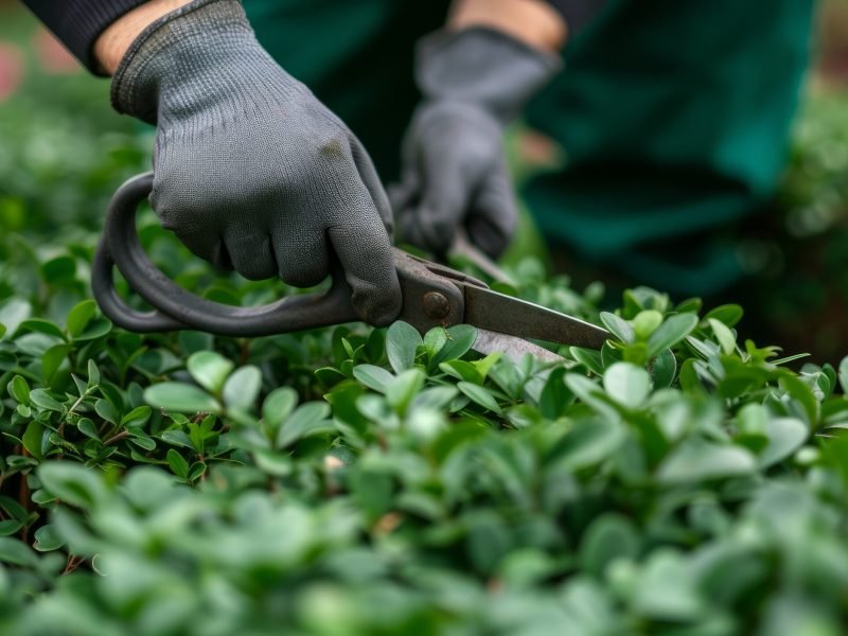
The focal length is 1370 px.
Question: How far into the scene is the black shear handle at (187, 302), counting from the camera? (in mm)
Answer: 634mm from the camera.

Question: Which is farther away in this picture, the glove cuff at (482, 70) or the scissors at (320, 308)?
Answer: The glove cuff, by depth.

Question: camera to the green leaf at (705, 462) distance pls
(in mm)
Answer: Estimated at 447mm.

